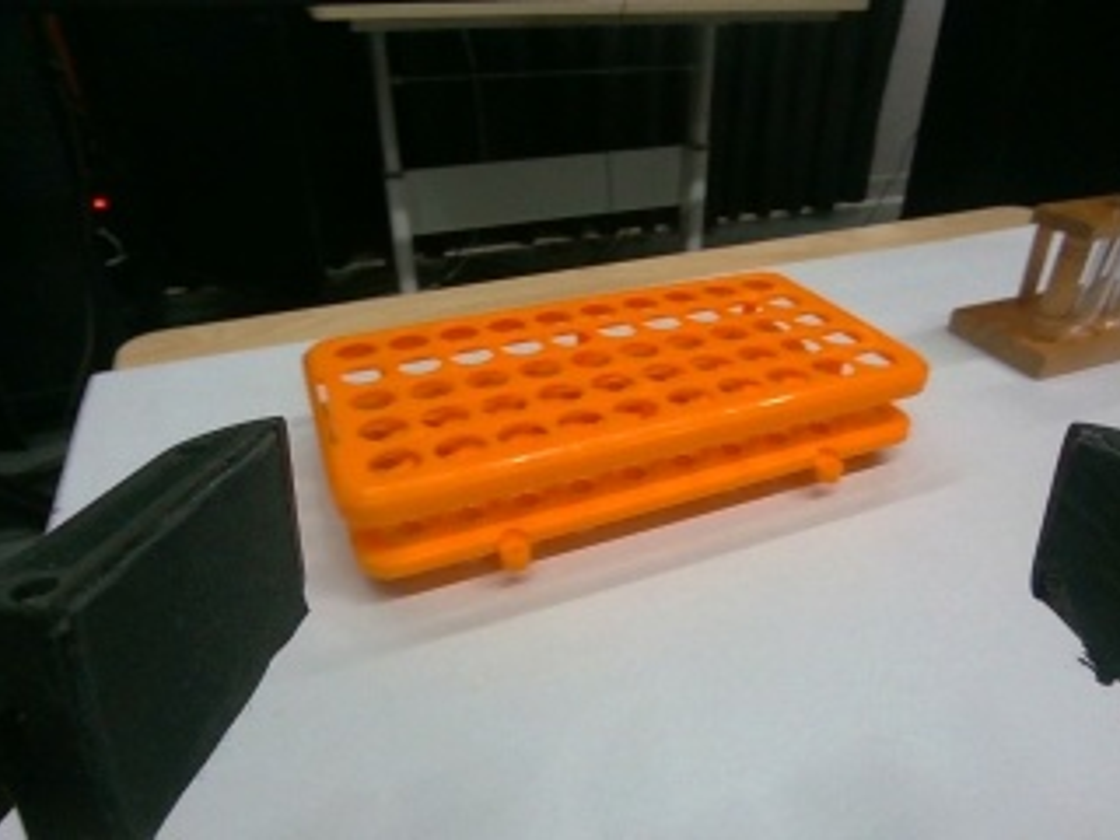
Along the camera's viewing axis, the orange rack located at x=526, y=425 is 0.277 m out.
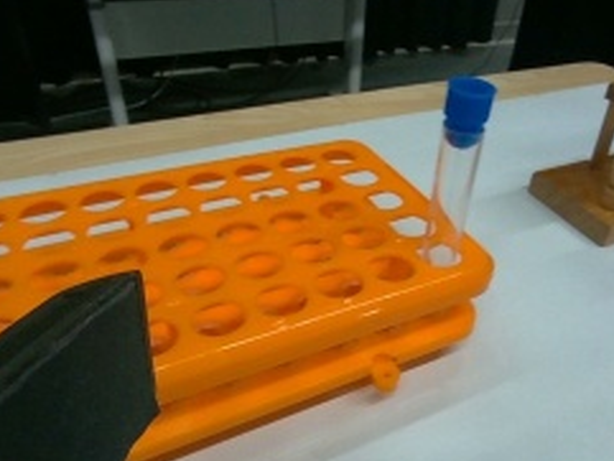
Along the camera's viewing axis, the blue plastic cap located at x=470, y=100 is 0.177 m out.
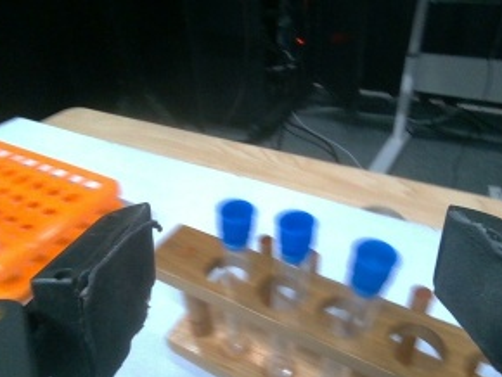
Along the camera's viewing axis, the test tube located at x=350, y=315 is 0.156 m out.
